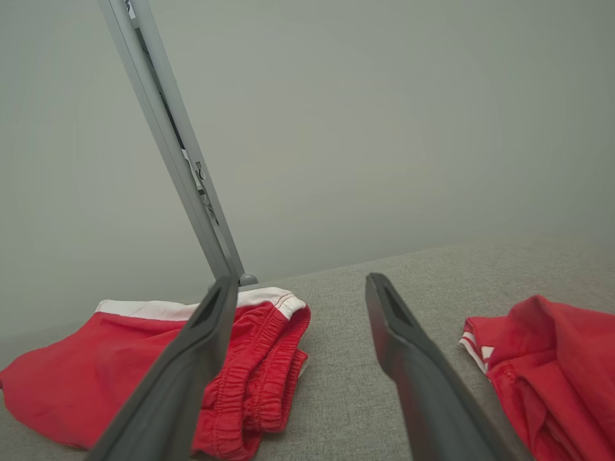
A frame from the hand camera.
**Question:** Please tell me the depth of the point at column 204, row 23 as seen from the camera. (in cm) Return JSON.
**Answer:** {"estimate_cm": 54.5}

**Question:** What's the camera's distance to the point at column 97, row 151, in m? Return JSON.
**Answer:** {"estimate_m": 0.616}

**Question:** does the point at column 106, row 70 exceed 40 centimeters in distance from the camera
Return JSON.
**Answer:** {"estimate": true}

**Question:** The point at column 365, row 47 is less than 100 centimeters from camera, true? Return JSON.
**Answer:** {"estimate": true}

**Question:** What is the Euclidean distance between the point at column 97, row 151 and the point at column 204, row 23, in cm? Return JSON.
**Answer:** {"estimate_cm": 31.6}

